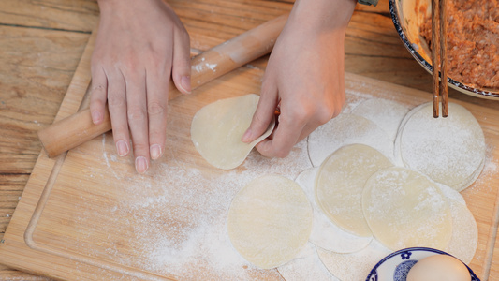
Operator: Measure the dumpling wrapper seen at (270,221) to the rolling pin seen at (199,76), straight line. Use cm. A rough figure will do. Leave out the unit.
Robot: 14
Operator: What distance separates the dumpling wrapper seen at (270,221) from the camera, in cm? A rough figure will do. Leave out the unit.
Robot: 52
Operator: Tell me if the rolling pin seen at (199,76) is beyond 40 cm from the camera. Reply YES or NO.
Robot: YES
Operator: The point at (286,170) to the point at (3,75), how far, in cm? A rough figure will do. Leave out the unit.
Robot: 27
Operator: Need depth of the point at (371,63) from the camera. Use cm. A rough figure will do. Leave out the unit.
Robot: 57
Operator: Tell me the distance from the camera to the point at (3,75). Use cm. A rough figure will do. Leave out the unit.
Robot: 57
